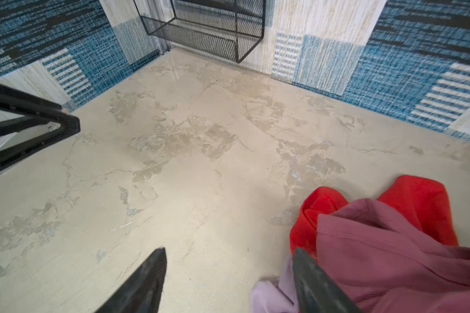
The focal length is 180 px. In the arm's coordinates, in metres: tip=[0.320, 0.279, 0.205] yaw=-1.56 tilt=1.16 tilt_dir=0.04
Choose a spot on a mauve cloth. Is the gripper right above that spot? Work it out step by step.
Mauve cloth: pixel (407, 278)
Going straight down, the gripper lands at: (237, 295)
Gap right in the image ≈ 0.138 m
Gap up in the image ≈ 0.000 m
Image right, in the arm's axes = (cos(yaw), sin(yaw)) = (cos(-1.56), sin(-1.56)) = (0.011, -1.000)
Image up, in the arm's axes = (-sin(yaw), cos(yaw)) = (1.000, 0.011)
Move = gap right × image right + gap up × image up = 0.138 × (0.011, -1.000) + 0.000 × (1.000, 0.011) = (0.002, -0.138) m
New position = tip + move = (0.320, 0.279) + (0.002, -0.138) = (0.322, 0.141) m
Length of the move = √(0.002² + (-0.138)²) = 0.138 m
Lined up (within 0.02 m)? 0.138 ≥ 0.02, so no
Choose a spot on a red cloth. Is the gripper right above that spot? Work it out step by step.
Red cloth: pixel (416, 196)
Going straight down, the gripper lands at: (237, 295)
Gap right in the image ≈ 0.282 m
Gap up in the image ≈ 0.110 m
Image right, in the arm's axes = (cos(yaw), sin(yaw)) = (cos(-1.56), sin(-1.56)) = (0.011, -1.000)
Image up, in the arm's axes = (-sin(yaw), cos(yaw)) = (1.000, 0.011)
Move = gap right × image right + gap up × image up = 0.282 × (0.011, -1.000) + 0.110 × (1.000, 0.011) = (0.113, -0.281) m
New position = tip + move = (0.320, 0.279) + (0.113, -0.281) = (0.433, -0.002) m
Length of the move = √(0.113² + (-0.281)²) = 0.303 m
Lined up (within 0.02 m)? 0.303 ≥ 0.02, so no
